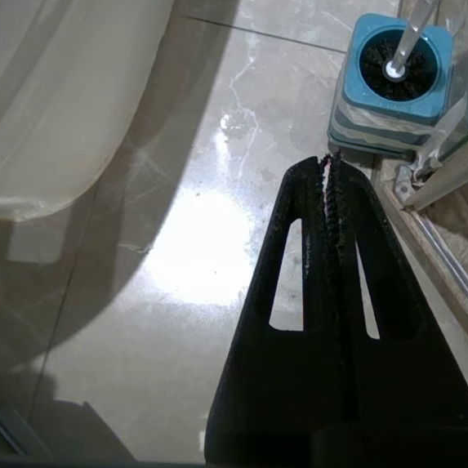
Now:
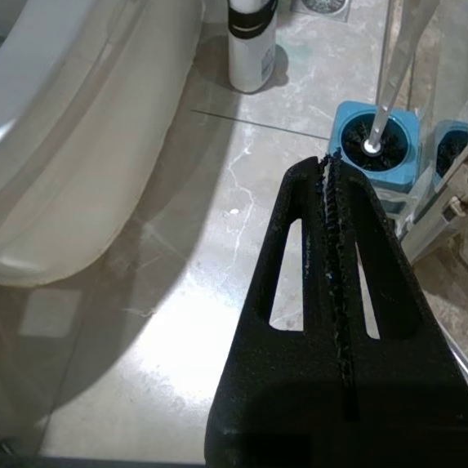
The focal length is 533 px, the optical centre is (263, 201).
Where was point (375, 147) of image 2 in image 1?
[399, 71]
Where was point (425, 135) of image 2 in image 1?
[458, 54]
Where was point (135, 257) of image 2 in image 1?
[129, 188]
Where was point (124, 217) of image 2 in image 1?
[114, 144]
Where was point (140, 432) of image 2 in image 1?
[141, 371]
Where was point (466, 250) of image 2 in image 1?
out of view
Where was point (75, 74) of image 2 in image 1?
out of view
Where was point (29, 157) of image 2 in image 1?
out of view
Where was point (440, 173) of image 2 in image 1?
out of view
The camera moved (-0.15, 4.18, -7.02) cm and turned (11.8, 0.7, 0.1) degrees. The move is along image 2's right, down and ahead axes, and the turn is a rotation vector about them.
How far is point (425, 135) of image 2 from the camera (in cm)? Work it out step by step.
Match in image 1: (458, 54)
Lens distortion: small
Corrected for the turn = (458, 54) rotated by (-11.8, -0.7, -0.1) degrees = (444, 167)
Parallax in y = 167 − 135 = 32 px
Pixels from centre = 167 − 201 = -34 px
Depth = (focal length × move down − pixels from centre × move ahead) ÷ parallax = (533 × 4.18 − (-34) × (-7.02)) ÷ 32 = (2227.94 − 238.68) ÷ 32 = 1989.26 ÷ 32 = 62.2 cm
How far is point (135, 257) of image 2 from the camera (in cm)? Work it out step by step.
Match in image 1: (129, 188)
Lens distortion: small
Corrected for the turn = (129, 188) rotated by (-11.8, -0.7, -0.1) degrees = (120, 299)
Parallax in y = 299 − 257 = 42 px
Pixels from centre = 299 − 201 = 98 px
Depth = (focal length × move down − pixels from centre × move ahead) ÷ parallax = (533 × 4.18 − 98 × (-7.02)) ÷ 42 = (2227.94 − (-687.96)) ÷ 42 = 2915.9 ÷ 42 = 69.4 cm
